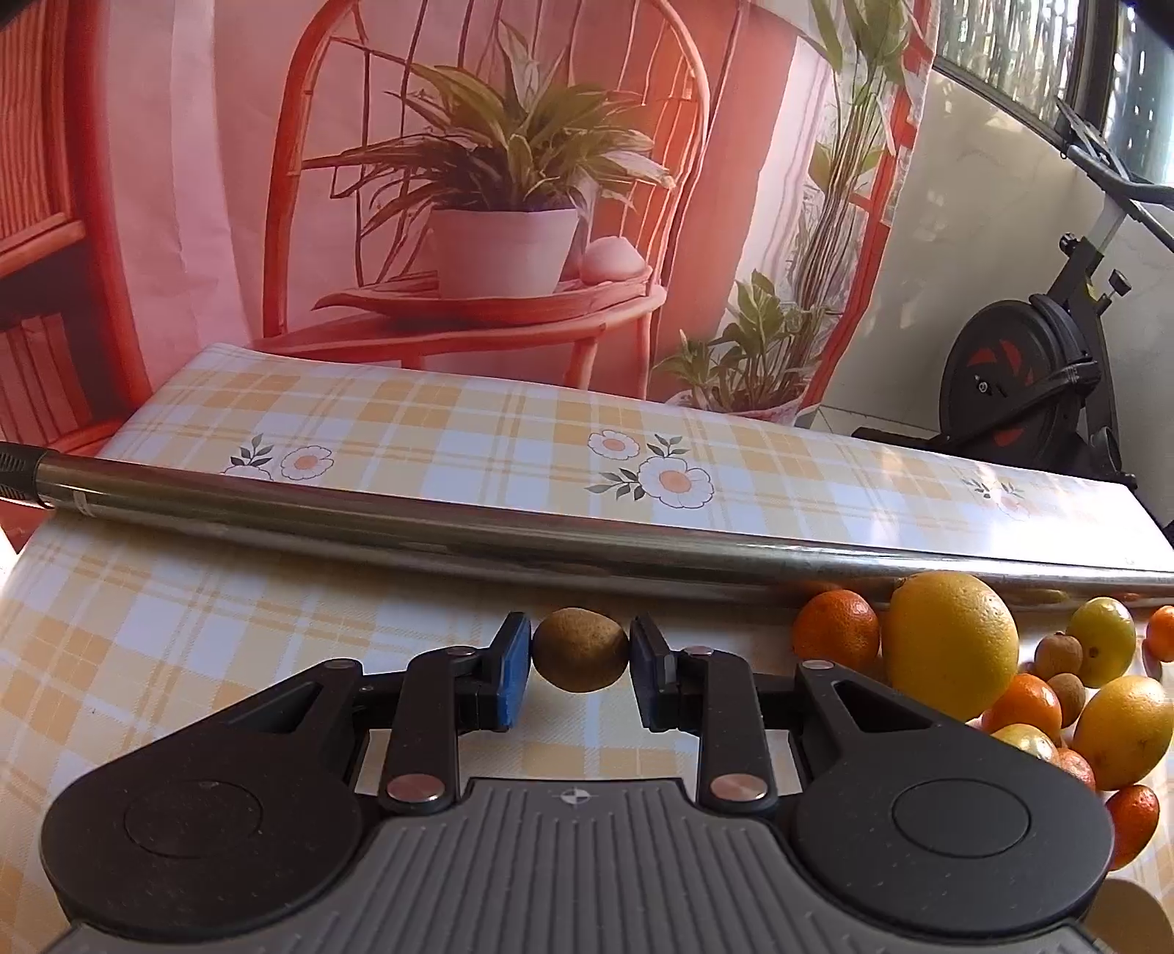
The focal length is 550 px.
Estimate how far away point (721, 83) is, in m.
0.42
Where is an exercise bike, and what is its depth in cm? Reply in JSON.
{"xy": [1025, 365], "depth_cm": 88.5}
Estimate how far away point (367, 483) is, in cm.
23.7
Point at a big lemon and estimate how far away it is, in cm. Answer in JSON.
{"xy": [947, 634], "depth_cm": 15.4}
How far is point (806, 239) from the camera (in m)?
0.65
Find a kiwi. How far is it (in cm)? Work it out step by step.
Position in the image: (577, 647)
Opposite edges: (566, 691), (592, 612)
Size in pixels = √((592 − 566)² + (691 − 612)²) = 83 px
True size ≈ 2.2 cm
Distance = focal length × true size ÷ size in pixels = 550 × 2.2 ÷ 83 = 14.6 cm
